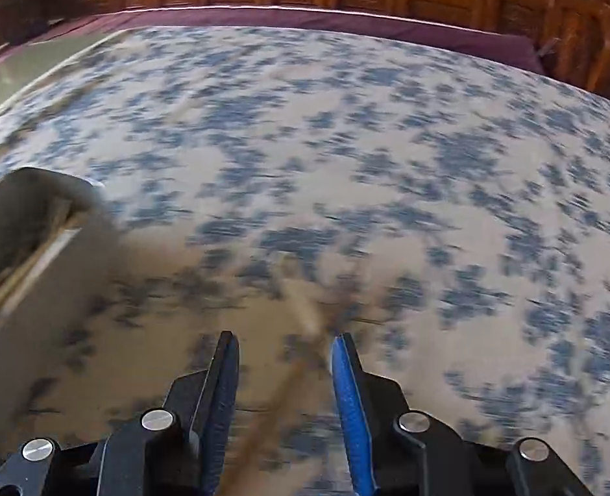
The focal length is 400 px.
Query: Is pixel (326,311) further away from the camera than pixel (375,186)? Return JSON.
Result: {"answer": false}
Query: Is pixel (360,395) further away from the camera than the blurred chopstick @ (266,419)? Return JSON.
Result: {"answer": false}
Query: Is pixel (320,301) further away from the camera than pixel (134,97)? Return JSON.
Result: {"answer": false}
